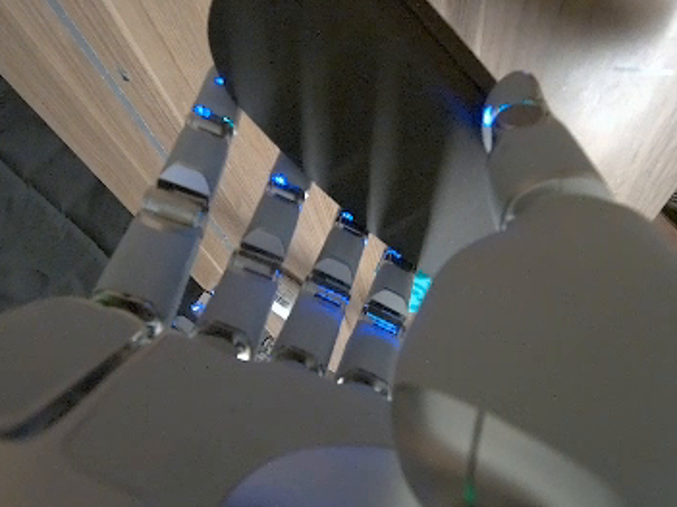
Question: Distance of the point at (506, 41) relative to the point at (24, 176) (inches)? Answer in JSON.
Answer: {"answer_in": 31.5}

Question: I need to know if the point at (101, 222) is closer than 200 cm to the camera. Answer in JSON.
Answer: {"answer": true}

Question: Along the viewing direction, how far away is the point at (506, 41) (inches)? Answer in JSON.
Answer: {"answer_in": 7.6}

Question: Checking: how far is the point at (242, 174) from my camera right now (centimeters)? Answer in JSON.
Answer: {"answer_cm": 44.5}

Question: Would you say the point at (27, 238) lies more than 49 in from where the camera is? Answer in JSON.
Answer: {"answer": false}

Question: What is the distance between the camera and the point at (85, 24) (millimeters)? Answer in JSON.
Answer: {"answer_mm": 374}

